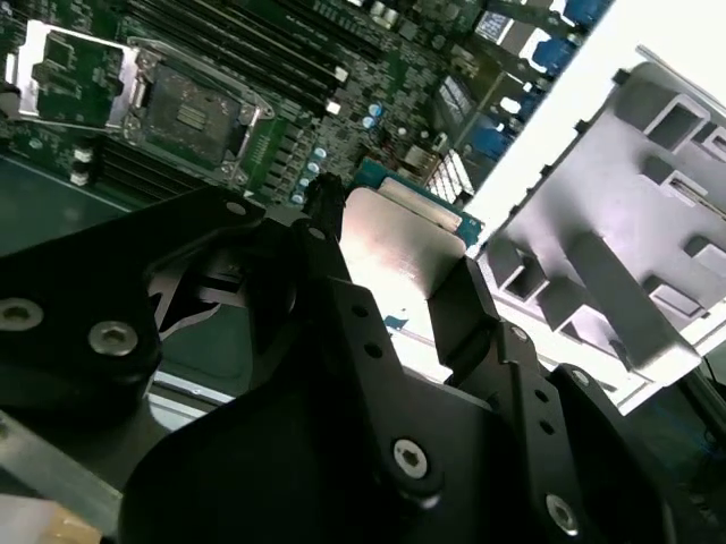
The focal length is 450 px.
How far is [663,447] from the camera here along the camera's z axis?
186.0cm

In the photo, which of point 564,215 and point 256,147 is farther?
point 564,215

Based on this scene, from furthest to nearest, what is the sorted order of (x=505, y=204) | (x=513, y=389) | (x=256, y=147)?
1. (x=256, y=147)
2. (x=505, y=204)
3. (x=513, y=389)

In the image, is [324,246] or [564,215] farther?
[564,215]

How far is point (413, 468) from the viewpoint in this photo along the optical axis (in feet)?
0.210

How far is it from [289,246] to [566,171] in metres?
0.304

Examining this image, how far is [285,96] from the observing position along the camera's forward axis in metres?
0.308

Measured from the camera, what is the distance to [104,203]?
1.135 ft

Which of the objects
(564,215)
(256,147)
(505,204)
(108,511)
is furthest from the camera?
(564,215)

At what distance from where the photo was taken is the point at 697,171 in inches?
13.51

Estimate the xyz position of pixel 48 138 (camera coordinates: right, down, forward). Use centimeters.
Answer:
(-23.3, -9.6, 33.0)

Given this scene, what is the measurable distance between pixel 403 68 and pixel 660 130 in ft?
0.600

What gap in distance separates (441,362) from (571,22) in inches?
5.94

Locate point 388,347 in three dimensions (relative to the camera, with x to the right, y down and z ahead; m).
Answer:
(0.005, 0.015, 0.084)

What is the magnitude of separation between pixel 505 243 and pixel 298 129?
194 mm

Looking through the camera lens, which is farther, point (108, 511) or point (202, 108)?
point (202, 108)

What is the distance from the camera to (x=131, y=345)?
0.066 m

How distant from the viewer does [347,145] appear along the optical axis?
32.7 cm

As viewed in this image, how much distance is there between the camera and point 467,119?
0.212 metres

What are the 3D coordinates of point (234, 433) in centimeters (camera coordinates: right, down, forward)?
(-1.8, 2.4, 6.4)

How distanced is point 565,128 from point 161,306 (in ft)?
0.500

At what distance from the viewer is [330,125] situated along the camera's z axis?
0.319m

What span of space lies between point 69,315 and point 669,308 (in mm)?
464
